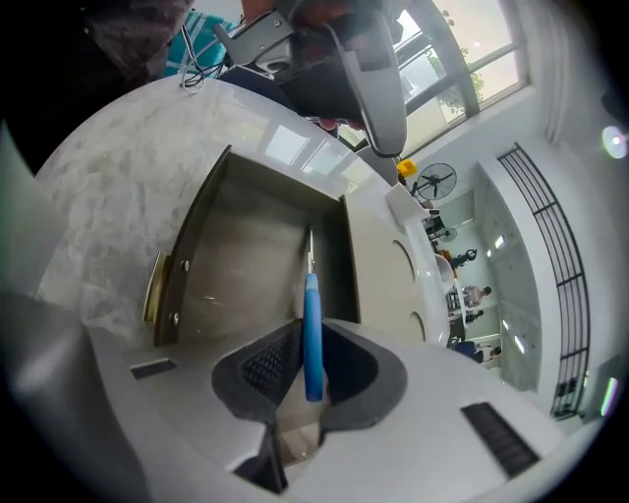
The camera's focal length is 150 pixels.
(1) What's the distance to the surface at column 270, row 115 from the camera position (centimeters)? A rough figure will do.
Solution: 23
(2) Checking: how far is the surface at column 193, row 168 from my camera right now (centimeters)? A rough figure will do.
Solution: 11
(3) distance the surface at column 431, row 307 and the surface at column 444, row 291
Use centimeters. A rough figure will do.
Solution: 55
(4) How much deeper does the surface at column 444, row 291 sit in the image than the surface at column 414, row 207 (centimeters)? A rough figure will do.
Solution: 37
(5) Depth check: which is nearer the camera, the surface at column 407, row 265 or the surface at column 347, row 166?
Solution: surface at column 407, row 265
